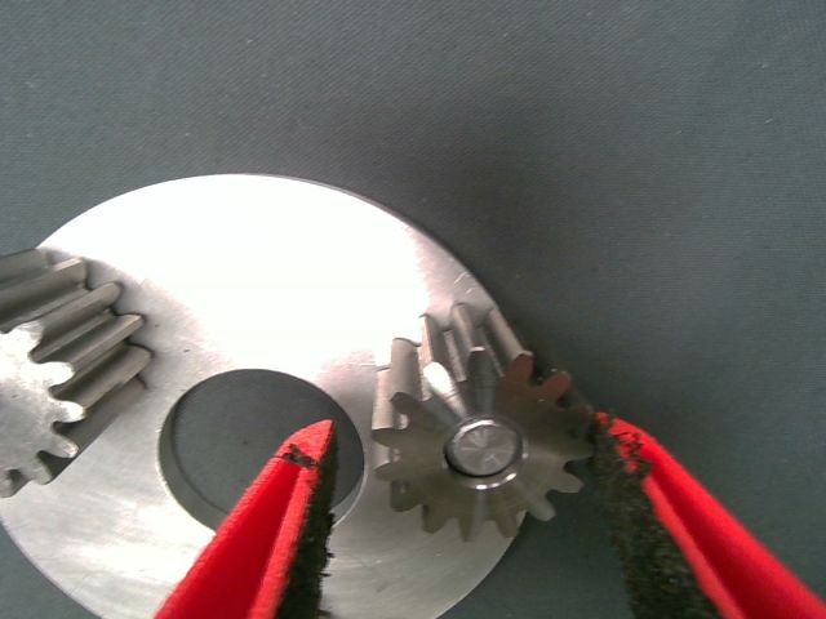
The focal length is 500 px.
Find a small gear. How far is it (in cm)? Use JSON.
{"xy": [480, 437], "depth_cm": 9.1}
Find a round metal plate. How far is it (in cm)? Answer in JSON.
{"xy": [288, 276], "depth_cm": 10.8}
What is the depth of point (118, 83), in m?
0.102
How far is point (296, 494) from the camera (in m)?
0.074
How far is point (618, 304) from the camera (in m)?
0.122
